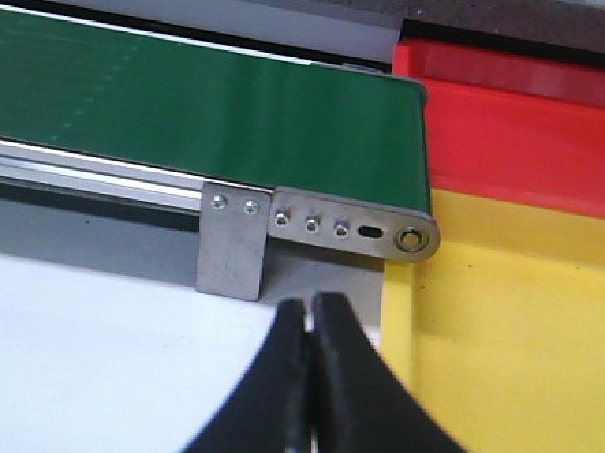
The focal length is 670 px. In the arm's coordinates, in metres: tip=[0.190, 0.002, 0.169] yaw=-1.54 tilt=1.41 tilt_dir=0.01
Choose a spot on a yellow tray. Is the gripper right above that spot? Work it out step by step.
Yellow tray: pixel (586, 373)
Where the gripper would land: below the picture
Error right in the picture: about 0.152 m
Error up in the picture: about 0.156 m
Picture right, in the arm's axes = (cos(yaw), sin(yaw)) = (cos(-1.54), sin(-1.54)) = (0.031, -1.000)
Picture up, in the arm's axes = (-sin(yaw), cos(yaw)) = (1.000, 0.031)
Move = error right * picture right + error up * picture up = 0.152 * (0.031, -1.000) + 0.156 * (1.000, 0.031) = (0.161, -0.147) m
Target = tip + move = (0.190, 0.002) + (0.161, -0.147) = (0.351, -0.145) m
Length of the move = sqrt(0.161^2 + (-0.147)^2) = 0.218 m
Lined up (within 0.02 m)? 0.218 >= 0.02, so no
